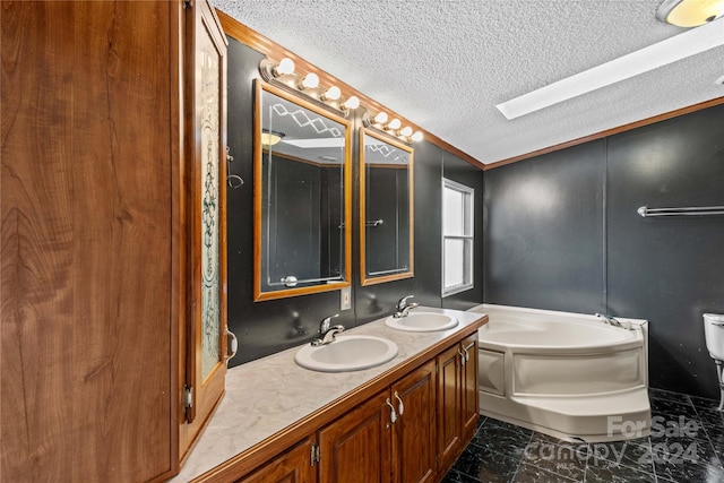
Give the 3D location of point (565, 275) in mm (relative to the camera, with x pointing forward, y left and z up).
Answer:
(3330, -2090, -349)

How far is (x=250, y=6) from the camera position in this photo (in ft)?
4.18

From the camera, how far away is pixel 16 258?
1.77 feet

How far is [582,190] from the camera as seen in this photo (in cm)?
325

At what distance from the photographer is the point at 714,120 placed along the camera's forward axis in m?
2.71

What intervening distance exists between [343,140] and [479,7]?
92cm

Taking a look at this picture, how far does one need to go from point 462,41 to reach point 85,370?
1852 mm

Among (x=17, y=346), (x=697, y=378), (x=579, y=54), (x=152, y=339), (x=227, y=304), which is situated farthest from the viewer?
(x=697, y=378)

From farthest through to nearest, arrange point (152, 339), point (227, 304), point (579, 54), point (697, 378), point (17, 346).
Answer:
point (697, 378) → point (579, 54) → point (227, 304) → point (152, 339) → point (17, 346)

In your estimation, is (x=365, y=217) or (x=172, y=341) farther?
(x=365, y=217)

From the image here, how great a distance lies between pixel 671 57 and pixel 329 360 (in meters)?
2.69

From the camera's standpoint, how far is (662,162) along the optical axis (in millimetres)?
2898

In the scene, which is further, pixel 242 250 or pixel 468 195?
pixel 468 195

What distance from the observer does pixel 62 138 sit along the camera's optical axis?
58 centimetres

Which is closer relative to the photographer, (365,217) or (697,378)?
(365,217)

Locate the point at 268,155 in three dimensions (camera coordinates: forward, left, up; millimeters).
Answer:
(1527, 441, 406)

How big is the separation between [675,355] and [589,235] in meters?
1.23

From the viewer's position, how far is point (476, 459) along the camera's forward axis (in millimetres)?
2033

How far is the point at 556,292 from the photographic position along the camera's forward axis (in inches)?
133

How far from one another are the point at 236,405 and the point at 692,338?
3.67m

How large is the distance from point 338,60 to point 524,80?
3.85ft

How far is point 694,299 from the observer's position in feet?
9.05

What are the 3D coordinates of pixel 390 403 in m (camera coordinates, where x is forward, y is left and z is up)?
(1.30, -0.12, -0.65)
